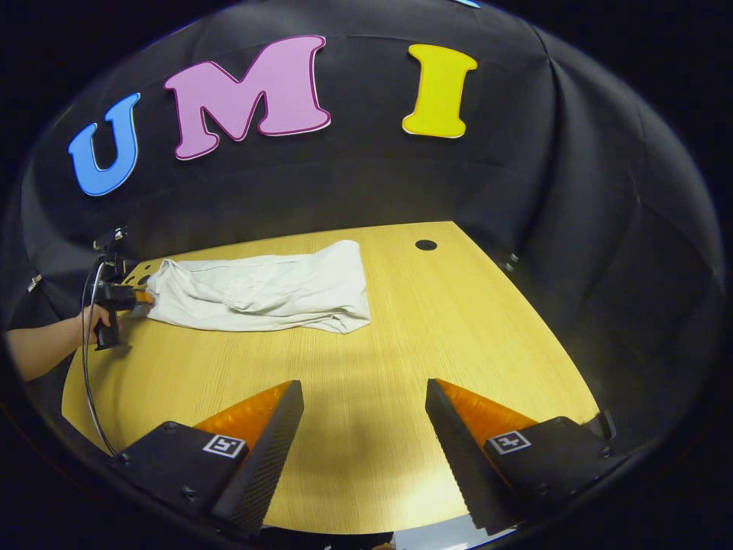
The point at (x=331, y=273) has a depth from the camera of 45 centimetres.
As the crow flies, the point at (x=422, y=436) to the point at (x=160, y=328) is 57 centimetres.
Comparing the point at (x=160, y=328) and the point at (x=311, y=448), the more distant object is the point at (x=160, y=328).
The range from the camera to the point at (x=560, y=314) is 57 centimetres.
